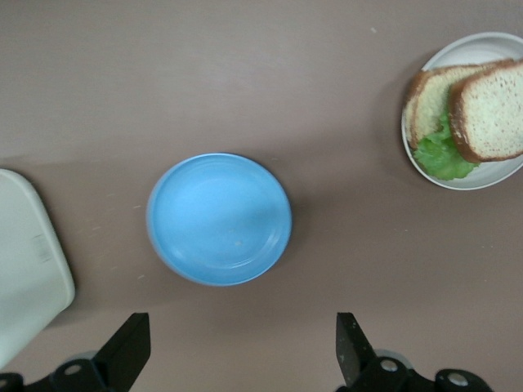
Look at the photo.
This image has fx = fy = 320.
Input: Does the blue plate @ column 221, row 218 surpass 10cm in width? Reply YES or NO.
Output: YES.
